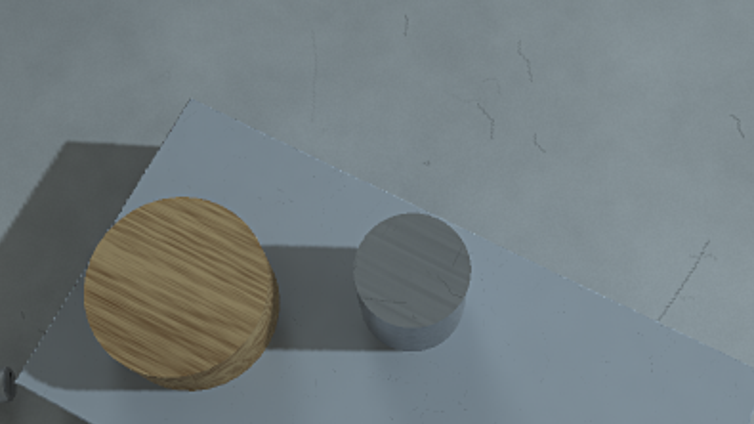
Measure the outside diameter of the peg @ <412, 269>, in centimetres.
about 3.1 centimeters
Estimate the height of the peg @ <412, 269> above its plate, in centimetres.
about 3.7 centimeters
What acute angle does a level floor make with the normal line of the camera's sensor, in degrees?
about 73 degrees
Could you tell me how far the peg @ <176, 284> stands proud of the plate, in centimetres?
about 2.8 centimeters
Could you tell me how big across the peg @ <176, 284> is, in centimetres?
about 5.0 centimeters
